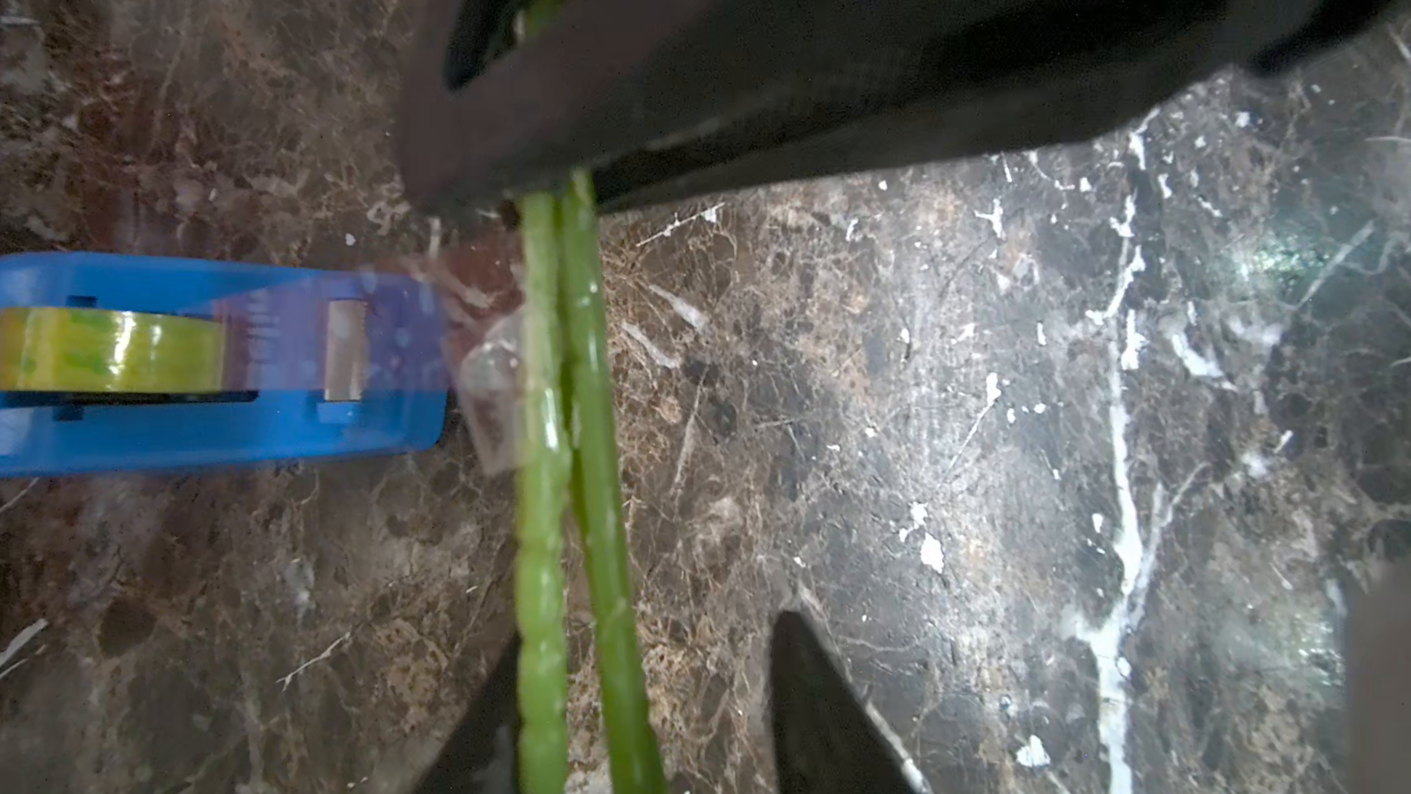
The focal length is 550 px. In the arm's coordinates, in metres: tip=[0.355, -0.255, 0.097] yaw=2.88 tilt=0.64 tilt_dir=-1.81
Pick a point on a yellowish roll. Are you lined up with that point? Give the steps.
Yellowish roll: at (61, 351)
Where the gripper would land if it went straight down: (664, 636)
Error right in the image ~ -0.139 m
Error up in the image ~ 0.051 m
Image right, in the arm's axes = (cos(yaw), sin(yaw)) = (cos(2.88), sin(2.88)) = (-0.966, 0.259)
Image up, in the arm's axes = (-sin(yaw), cos(yaw)) = (-0.259, -0.966)
Move = error right * image right + error up * image up = -0.139 * (-0.966, 0.259) + 0.051 * (-0.259, -0.966) = (0.121, -0.085) m
Goal = tip + move = (0.355, -0.255) + (0.121, -0.085) = (0.476, -0.340) m
Distance to move = sqrt(0.121**2 + (-0.085)**2) = 0.148 m
Lined up (within 0.02 m)? 0.148 >= 0.02, so no
